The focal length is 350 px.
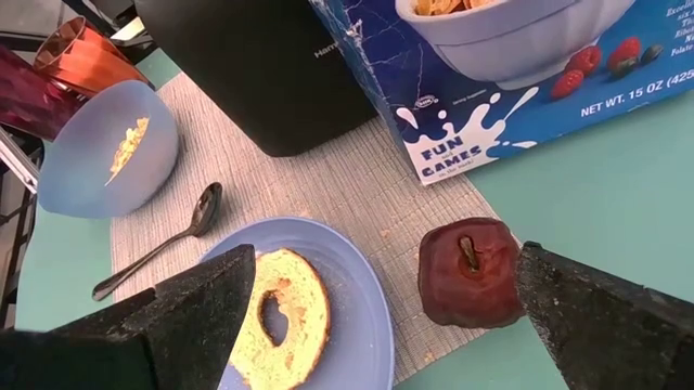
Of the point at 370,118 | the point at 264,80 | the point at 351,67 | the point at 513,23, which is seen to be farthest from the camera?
the point at 370,118

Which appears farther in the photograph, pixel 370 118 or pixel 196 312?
pixel 370 118

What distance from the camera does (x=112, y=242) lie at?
408 mm

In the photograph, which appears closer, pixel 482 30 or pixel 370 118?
pixel 482 30

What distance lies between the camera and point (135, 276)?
368mm

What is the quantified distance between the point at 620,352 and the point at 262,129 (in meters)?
0.274

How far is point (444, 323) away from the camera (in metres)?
0.183

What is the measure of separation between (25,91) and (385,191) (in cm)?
47.0

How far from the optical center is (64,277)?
416 mm

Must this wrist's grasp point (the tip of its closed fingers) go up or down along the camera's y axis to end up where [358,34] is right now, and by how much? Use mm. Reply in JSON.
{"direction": "up", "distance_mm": 101}

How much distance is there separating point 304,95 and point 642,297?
0.244 metres

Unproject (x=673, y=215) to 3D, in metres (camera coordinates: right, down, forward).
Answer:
(0.193, 0.011, 0.205)

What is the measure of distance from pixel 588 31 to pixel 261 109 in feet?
0.710

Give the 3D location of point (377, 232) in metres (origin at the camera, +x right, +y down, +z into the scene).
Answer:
(0.024, 0.028, 0.276)

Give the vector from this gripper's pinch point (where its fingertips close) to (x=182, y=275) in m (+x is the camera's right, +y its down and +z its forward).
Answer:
(-0.048, 0.000, -0.029)

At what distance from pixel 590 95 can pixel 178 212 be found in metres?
0.384

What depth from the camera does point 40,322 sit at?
15.67 inches

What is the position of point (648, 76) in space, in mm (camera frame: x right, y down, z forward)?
(182, -73, 210)

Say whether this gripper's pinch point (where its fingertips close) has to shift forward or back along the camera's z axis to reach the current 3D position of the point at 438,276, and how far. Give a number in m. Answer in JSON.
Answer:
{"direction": "forward", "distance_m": 0.068}

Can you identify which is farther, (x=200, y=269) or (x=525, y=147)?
(x=525, y=147)

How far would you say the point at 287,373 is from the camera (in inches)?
9.27

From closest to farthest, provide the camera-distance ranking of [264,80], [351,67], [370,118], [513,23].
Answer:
1. [513,23]
2. [351,67]
3. [264,80]
4. [370,118]

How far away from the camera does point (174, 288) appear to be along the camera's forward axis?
7.2 cm

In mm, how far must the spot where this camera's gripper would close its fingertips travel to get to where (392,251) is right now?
160

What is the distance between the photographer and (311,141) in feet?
1.051

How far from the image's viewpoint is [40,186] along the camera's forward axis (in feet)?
1.273

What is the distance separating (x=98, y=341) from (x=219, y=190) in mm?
306
